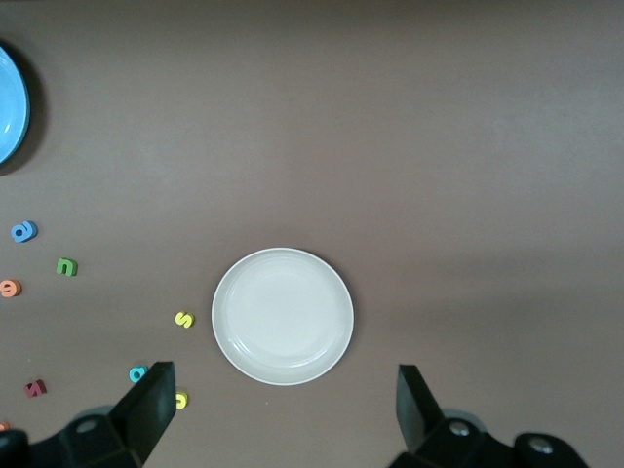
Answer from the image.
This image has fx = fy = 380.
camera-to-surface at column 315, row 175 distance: 0.527 metres
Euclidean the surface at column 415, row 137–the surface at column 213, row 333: 0.404 metres
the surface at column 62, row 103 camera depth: 0.535 metres
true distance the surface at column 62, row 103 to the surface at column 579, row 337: 0.809 metres
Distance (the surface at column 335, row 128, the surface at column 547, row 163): 0.293 metres
